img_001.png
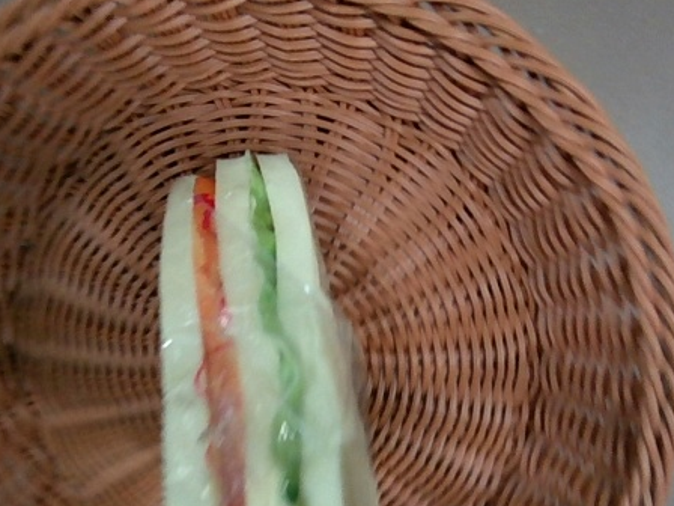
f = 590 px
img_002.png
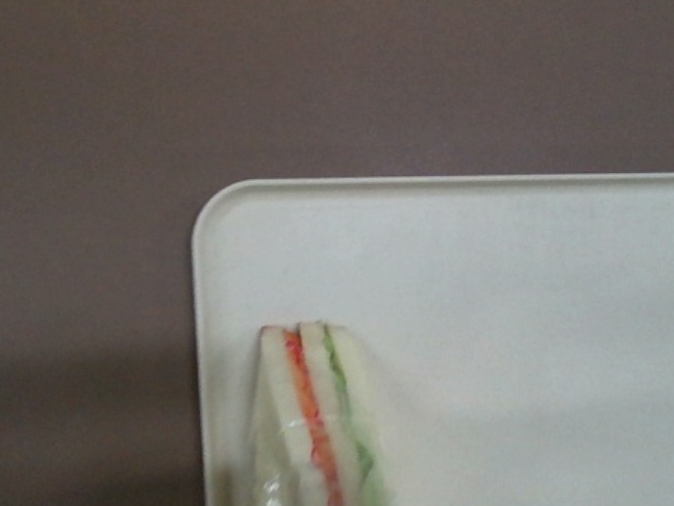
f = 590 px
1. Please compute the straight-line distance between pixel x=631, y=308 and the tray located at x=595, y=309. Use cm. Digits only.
2.4
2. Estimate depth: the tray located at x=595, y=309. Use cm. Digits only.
33.3
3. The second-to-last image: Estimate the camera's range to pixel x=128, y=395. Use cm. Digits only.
23.6
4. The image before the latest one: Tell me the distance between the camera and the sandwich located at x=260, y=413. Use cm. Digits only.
14.1
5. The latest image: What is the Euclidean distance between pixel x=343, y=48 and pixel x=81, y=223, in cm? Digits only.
16.6
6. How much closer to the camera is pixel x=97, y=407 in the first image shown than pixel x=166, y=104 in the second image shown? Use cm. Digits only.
7.5
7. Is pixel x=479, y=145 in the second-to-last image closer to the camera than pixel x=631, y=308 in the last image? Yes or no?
Yes.
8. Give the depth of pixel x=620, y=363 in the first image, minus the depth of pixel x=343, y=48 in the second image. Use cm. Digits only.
-13.1
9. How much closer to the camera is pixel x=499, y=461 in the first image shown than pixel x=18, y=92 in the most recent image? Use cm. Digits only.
7.4
